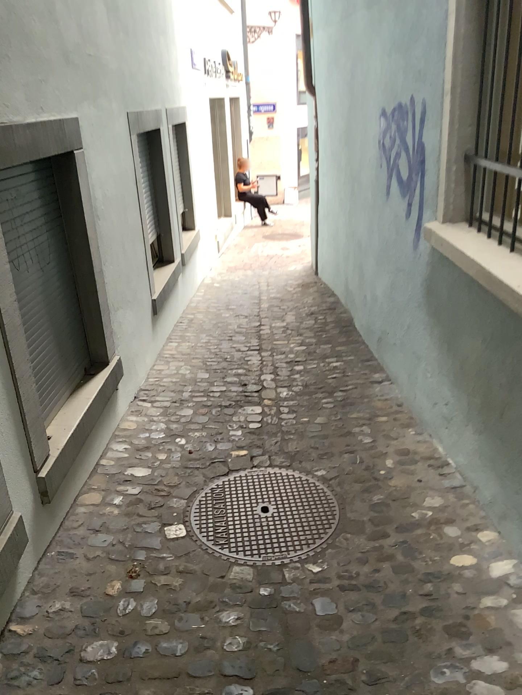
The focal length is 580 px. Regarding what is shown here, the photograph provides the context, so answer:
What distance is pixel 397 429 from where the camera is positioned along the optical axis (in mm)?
3238

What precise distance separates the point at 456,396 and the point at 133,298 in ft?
7.09

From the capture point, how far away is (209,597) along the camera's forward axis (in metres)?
2.14

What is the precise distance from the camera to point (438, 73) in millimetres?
2750

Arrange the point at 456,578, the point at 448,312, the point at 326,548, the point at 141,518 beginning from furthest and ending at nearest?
the point at 448,312 > the point at 141,518 > the point at 326,548 > the point at 456,578

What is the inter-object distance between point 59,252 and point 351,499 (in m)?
1.86

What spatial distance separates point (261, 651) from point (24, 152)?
2.05 metres

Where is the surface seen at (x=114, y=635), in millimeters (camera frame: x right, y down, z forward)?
(-497, 1010, 1972)

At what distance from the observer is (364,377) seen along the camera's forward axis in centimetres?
393

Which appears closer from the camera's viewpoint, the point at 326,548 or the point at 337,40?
the point at 326,548

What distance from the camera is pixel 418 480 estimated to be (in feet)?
9.04

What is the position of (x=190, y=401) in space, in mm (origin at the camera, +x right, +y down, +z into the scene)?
(-448, 399, 3721)

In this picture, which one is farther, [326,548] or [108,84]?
[108,84]

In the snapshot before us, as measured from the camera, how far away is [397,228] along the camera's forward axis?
369 centimetres

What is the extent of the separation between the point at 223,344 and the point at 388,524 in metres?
2.47

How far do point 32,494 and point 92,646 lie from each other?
587 millimetres

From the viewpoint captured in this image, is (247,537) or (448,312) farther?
(448,312)

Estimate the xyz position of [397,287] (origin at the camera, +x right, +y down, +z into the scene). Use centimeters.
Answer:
(89, -34, 373)

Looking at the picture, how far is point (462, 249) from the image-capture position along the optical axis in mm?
2484

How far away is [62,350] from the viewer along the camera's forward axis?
111 inches

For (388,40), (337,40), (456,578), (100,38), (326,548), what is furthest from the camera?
(337,40)

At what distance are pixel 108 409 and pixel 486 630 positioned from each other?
6.96 feet

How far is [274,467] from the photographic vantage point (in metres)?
3.01
